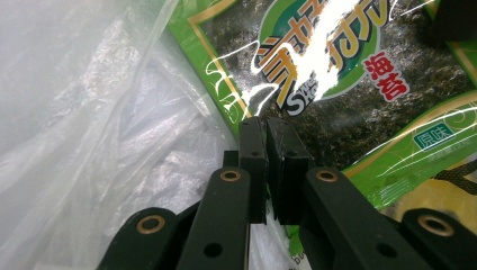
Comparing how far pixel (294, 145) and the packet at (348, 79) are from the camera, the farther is the packet at (348, 79).
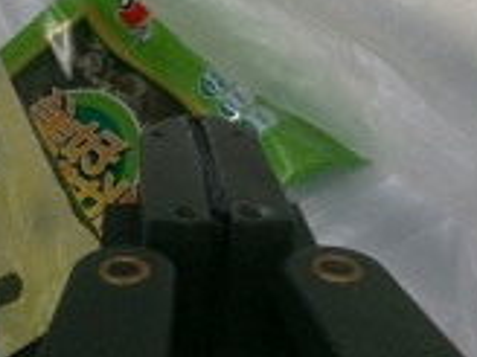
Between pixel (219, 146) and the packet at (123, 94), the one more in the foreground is pixel (219, 146).
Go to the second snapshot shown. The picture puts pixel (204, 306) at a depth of 3.3 in.
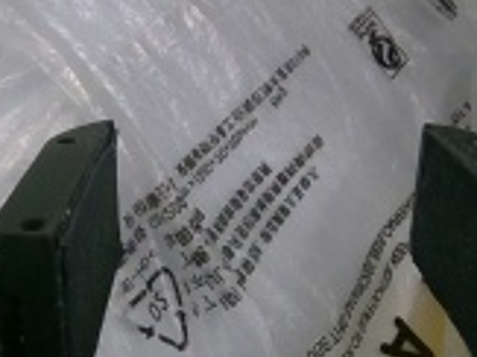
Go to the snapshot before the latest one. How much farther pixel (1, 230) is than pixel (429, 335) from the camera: 5.6 in.
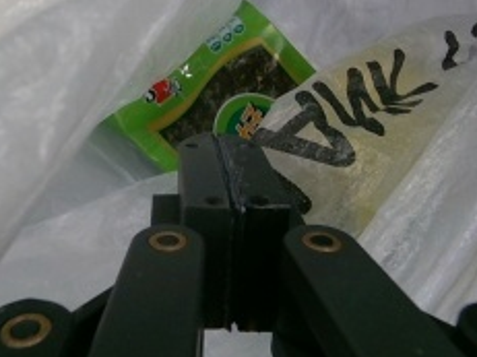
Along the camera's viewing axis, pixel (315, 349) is 2.8 in out.
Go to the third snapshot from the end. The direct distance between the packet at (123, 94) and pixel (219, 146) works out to 4.3 in.
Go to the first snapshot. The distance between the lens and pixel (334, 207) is 2.2 in.
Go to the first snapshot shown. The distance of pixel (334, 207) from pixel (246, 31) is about 3.3 in.
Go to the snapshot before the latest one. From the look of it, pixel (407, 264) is 7.0 in from the camera.
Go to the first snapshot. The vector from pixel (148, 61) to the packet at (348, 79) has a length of 3.5 in.
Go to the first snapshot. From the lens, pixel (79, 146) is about 3.7 in away.
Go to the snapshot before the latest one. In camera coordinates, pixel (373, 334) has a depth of 6.4 in.
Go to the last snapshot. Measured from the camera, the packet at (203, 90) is 8.0 in away.
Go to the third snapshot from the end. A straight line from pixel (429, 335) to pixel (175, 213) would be 1.3 in long.
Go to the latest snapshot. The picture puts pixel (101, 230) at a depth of 7.1 in.
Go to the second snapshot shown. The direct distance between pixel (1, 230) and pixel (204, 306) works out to 5.8 in.
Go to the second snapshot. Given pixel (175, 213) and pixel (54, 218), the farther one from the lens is pixel (54, 218).
